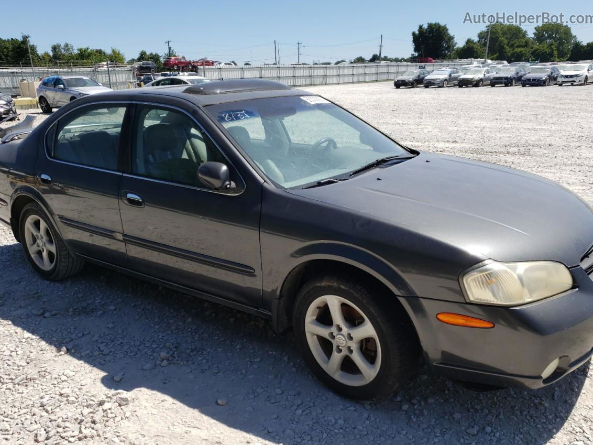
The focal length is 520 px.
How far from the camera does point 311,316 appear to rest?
291 cm

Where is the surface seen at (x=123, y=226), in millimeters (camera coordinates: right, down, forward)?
(-1245, 30, 3713)

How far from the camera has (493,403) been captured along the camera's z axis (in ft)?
9.27

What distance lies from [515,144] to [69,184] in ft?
31.9

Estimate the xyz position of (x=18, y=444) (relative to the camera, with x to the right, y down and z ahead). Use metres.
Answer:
(-1.44, 1.15, 2.66)

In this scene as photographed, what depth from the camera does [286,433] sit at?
267 centimetres

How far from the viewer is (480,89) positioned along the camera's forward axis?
33.1 m

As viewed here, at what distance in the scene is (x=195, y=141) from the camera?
3.38m

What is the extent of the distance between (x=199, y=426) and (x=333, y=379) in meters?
0.77

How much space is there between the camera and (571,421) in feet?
8.70

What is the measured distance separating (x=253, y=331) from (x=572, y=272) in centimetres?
212

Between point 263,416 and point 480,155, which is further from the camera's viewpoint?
point 480,155

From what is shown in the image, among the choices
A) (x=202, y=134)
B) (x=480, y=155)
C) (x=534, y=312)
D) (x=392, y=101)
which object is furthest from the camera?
(x=392, y=101)

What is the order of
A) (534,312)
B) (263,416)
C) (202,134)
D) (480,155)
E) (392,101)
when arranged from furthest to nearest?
(392,101), (480,155), (202,134), (263,416), (534,312)

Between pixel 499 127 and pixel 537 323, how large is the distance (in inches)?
505

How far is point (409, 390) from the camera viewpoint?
2964 millimetres

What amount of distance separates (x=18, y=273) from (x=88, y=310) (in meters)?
1.25

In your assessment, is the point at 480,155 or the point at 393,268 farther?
the point at 480,155

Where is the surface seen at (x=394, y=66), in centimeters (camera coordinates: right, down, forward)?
(1086, -1735, 5746)

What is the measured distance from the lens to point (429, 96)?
27598mm

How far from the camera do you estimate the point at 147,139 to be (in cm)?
364

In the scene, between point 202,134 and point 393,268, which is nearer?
point 393,268

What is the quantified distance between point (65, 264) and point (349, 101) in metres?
21.5
